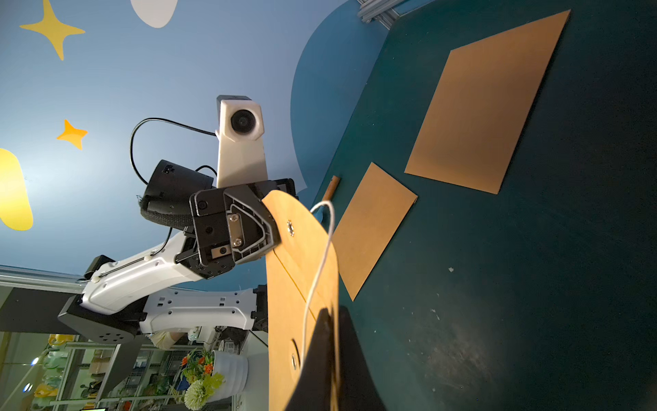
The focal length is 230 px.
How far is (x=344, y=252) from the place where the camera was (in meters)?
0.536

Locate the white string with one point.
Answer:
[315, 283]

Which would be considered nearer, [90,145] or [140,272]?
[140,272]

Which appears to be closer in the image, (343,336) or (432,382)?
(343,336)

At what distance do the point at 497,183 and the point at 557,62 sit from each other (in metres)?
0.155

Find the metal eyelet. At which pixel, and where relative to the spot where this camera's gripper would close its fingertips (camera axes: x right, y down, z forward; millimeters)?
(291,228), offset (-26, -28, 59)

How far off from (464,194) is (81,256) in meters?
0.947

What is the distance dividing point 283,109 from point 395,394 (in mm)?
672

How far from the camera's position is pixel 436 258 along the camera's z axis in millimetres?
345

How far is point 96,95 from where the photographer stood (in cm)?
54.8

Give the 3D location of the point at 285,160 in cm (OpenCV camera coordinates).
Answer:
(-14.2, -9.8, 75.2)

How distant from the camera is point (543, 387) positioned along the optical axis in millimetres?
217

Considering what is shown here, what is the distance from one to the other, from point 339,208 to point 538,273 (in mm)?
429

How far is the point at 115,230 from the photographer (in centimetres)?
64.5

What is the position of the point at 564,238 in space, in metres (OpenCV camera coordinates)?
(0.240, 0.045, 0.235)

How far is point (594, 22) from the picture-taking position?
0.881 ft

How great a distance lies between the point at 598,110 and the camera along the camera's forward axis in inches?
9.53

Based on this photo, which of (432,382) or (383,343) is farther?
(383,343)

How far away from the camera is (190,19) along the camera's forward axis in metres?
0.564
